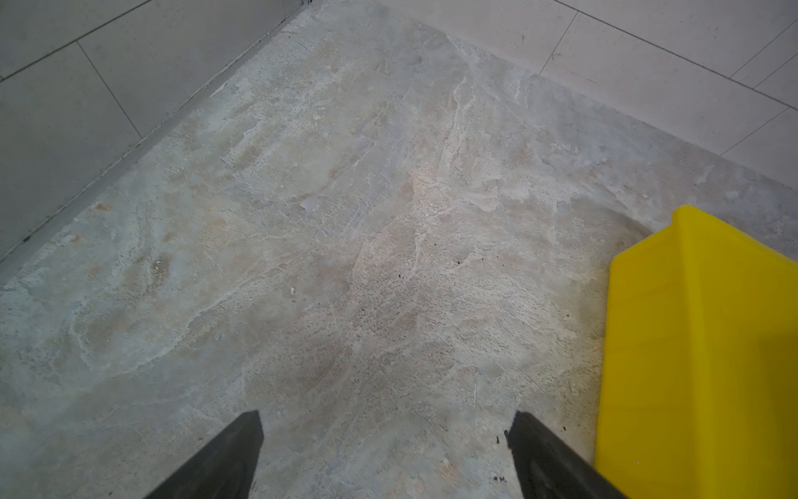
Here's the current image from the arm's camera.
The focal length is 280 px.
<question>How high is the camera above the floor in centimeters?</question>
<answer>20.6 cm</answer>
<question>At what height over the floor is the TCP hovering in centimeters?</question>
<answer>10.1 cm</answer>
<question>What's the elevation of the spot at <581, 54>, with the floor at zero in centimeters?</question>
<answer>3.4 cm</answer>
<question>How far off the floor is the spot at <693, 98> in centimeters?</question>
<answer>4.1 cm</answer>
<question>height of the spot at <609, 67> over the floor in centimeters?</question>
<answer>3.4 cm</answer>
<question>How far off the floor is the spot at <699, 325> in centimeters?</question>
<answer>7.4 cm</answer>
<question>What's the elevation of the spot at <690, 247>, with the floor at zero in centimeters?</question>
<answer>7.3 cm</answer>
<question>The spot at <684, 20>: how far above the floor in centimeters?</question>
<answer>9.9 cm</answer>
